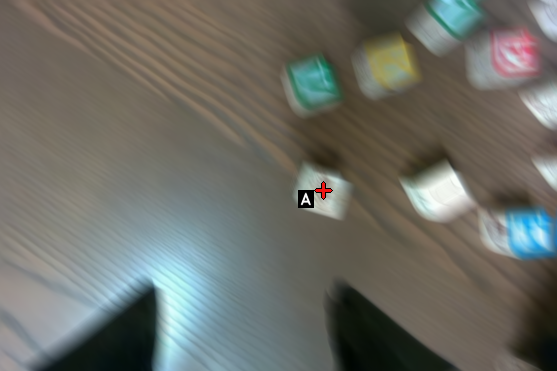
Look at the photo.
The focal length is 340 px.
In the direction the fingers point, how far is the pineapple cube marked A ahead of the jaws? 0.154m
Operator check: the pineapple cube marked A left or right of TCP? right
